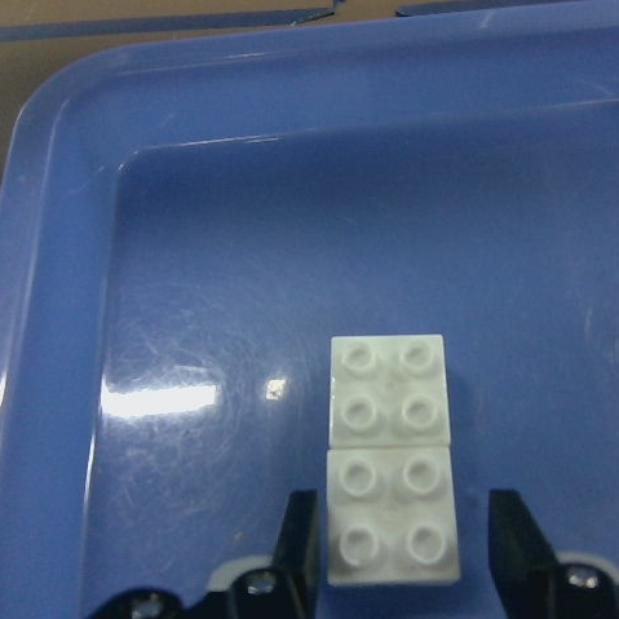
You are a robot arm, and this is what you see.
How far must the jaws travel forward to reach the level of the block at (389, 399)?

0.3 in

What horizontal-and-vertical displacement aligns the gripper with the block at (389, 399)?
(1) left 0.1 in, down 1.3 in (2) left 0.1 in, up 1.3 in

(2) left 0.1 in, up 1.3 in

